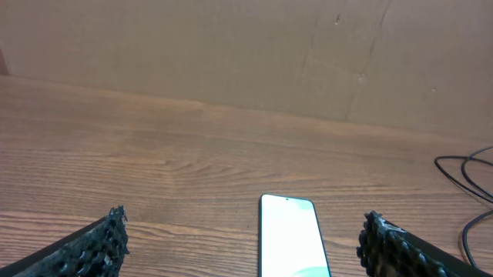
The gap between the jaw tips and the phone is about 0.214 m.
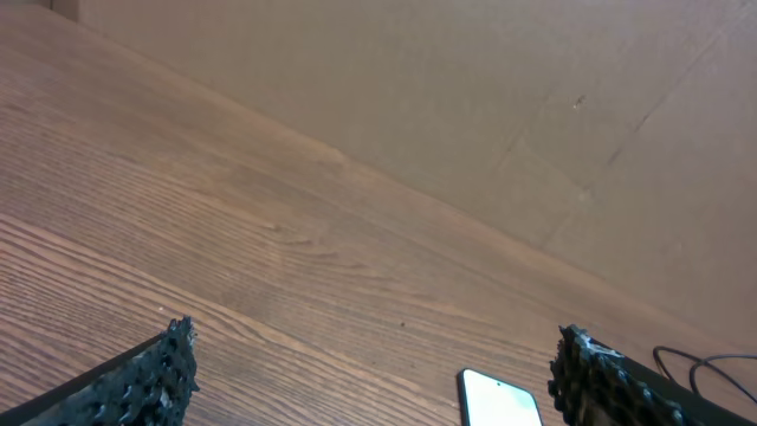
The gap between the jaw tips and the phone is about 0.278 m.
